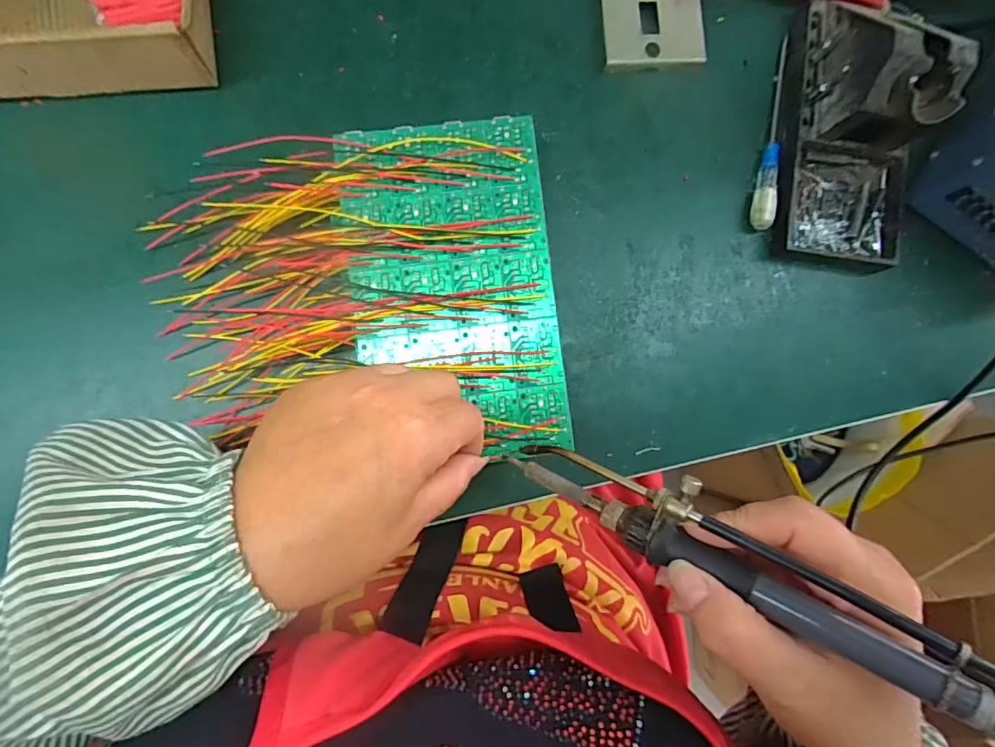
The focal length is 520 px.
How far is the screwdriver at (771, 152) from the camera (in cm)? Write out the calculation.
Edge pixels: (788, 35), (760, 232)
True span across the line of sight: about 12.3 cm
Apparent span = sqrt((788 - 760)^2 + (232 - 35)^2) = 199 px
Distance from the camera = focal length * true span / apparent span = 520 * 12.3 / 199 = 32.1 cm
